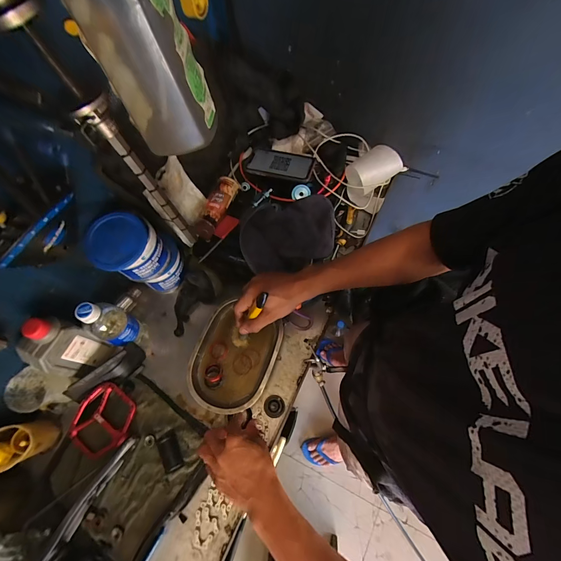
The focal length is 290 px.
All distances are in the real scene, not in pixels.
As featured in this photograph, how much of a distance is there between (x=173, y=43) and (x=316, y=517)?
1.476 m

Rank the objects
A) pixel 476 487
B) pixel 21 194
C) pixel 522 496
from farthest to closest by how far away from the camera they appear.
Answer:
1. pixel 21 194
2. pixel 476 487
3. pixel 522 496

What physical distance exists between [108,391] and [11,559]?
0.846 ft

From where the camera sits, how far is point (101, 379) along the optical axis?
0.542 metres

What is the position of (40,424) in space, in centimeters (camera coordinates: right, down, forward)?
(-42.5, 25.5, 51.3)

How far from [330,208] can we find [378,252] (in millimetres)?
199

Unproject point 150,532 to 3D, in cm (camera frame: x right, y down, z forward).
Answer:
(-20.6, 39.8, 45.9)

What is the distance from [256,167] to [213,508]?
2.141 feet

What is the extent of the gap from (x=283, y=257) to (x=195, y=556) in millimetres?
513

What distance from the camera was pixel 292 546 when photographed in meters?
0.341

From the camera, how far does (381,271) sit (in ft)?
1.504

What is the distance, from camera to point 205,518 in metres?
0.472

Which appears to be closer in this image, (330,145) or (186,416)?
(186,416)

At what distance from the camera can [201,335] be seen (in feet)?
1.881

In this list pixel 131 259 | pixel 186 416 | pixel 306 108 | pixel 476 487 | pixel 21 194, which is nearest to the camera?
pixel 476 487

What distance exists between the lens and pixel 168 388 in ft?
1.852

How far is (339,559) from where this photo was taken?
0.337 metres

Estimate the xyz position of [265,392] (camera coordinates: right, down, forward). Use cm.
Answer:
(-2.8, 21.1, 55.0)

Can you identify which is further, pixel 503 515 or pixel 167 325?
pixel 167 325

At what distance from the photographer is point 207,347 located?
0.581m

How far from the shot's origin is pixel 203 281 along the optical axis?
0.606 m

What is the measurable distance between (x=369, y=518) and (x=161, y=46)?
1.528 metres

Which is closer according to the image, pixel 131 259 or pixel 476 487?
pixel 476 487
